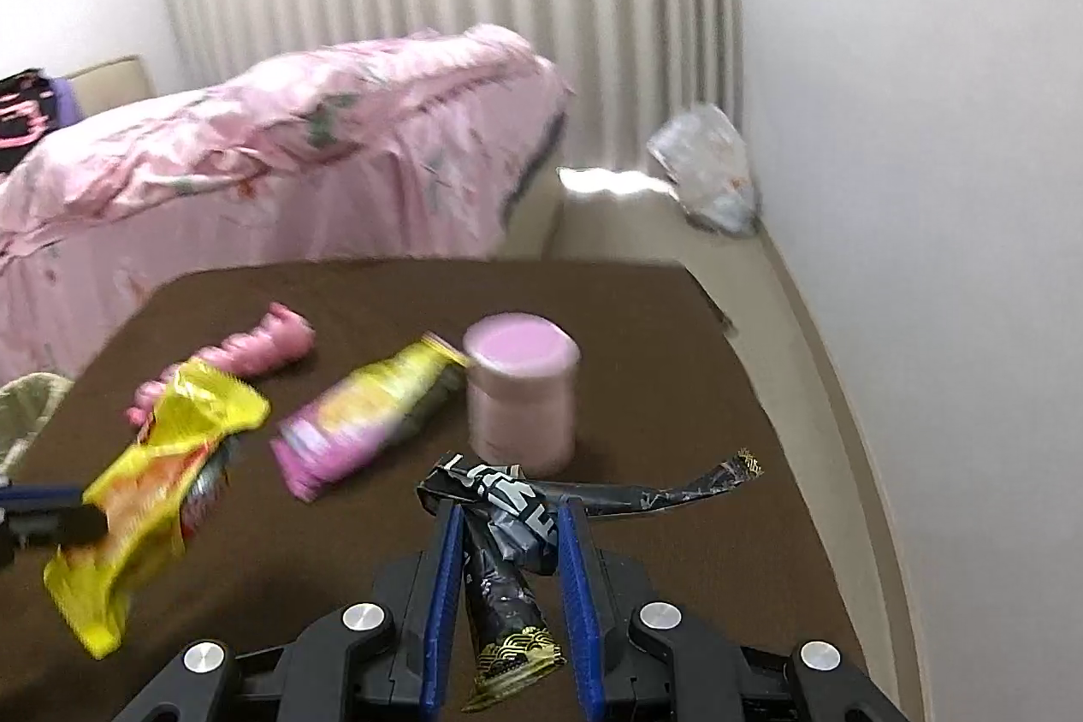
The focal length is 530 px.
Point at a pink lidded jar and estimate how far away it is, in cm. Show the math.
Pixel: (522, 400)
Endpoints: (466, 392), (576, 397)
Size in pixels = sqrt((576 - 466)**2 + (397 - 392)**2) = 110 px
True size ~ 5.5 cm
Depth = focal length * true size / size in pixels = 530 * 5.5 / 110 = 26.5 cm
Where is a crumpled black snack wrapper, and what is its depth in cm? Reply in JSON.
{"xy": [509, 546], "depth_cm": 11.6}
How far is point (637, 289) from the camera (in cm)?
44.5
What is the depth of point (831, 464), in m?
0.866
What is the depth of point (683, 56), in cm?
177.6
